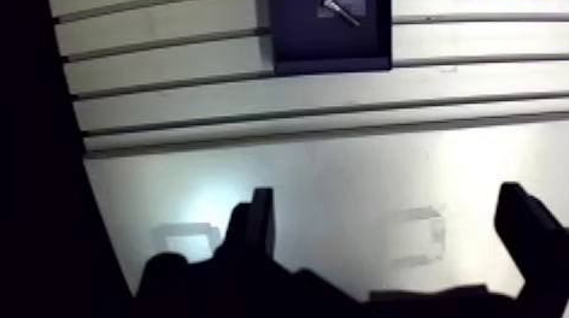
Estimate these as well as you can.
So is the bench at column 400, row 142 further from the camera than 29 cm, would you say? Return JSON. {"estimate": true}
So is the bolt at column 340, row 10 further from the camera than 24 cm, would you say? Return JSON. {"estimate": true}
So is point column 386, row 80 further from the camera than 100 cm, would you say? Return JSON. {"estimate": false}
